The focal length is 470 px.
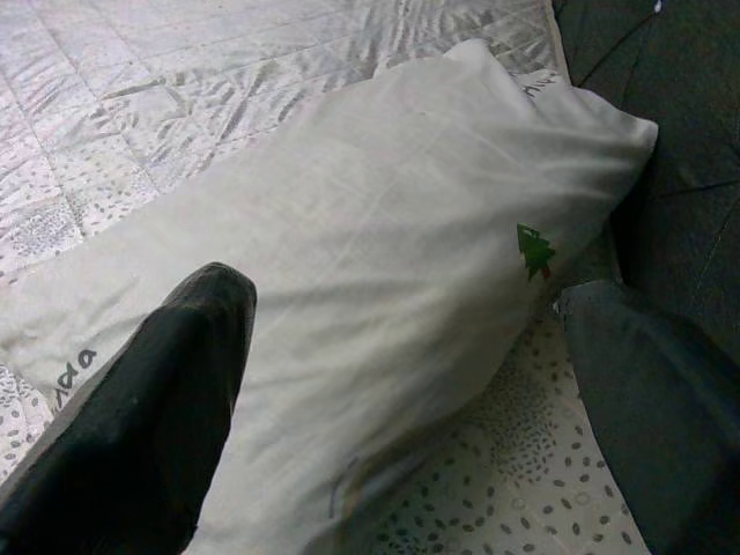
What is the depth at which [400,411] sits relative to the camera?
11.64 inches

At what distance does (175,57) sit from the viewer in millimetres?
814

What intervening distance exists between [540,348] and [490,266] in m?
0.170

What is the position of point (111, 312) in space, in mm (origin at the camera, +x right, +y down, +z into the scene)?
(-183, 28, 331)

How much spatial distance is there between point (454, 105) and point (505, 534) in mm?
369

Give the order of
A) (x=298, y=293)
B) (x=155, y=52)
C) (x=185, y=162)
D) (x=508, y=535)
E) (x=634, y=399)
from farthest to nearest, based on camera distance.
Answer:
(x=155, y=52) > (x=185, y=162) > (x=508, y=535) > (x=298, y=293) > (x=634, y=399)

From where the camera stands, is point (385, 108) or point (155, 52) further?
point (155, 52)

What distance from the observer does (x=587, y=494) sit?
389mm

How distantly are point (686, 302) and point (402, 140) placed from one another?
291 millimetres

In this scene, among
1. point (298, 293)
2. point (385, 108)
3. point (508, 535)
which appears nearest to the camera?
point (298, 293)

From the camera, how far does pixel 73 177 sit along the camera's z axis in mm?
616

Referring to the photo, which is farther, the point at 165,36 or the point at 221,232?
the point at 165,36

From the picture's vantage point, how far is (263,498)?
259mm

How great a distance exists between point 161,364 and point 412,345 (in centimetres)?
25.1

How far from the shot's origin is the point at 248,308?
9.7cm

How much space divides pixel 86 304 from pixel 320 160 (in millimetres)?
209

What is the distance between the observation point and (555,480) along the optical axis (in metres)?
0.395

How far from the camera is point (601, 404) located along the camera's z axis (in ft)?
0.286

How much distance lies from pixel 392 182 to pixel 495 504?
0.273 metres

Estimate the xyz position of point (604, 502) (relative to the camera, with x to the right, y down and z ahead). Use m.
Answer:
(0.190, 0.187, 0.385)

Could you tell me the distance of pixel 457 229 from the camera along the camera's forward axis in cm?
34.9

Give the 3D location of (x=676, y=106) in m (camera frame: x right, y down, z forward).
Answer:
(0.305, -0.167, 0.472)

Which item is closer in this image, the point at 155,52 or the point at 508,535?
the point at 508,535
